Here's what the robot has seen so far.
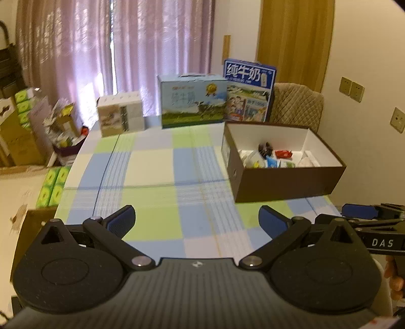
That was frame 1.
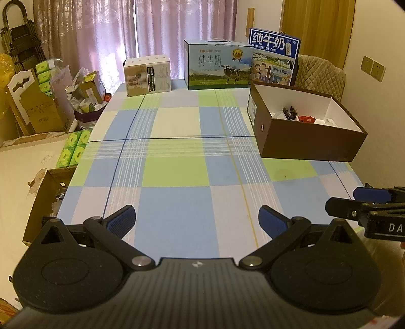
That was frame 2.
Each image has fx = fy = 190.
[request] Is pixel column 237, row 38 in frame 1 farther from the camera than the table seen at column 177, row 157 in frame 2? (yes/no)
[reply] yes
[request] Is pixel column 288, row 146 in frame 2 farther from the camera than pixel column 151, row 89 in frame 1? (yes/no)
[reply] no
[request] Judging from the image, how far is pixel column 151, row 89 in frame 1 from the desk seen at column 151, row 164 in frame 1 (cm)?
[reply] 122.3
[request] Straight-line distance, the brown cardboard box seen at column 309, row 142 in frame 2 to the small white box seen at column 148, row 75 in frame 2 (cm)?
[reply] 60.8
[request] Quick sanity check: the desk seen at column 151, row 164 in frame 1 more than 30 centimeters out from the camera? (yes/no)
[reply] yes
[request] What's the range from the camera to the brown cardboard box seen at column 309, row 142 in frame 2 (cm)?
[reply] 42.7
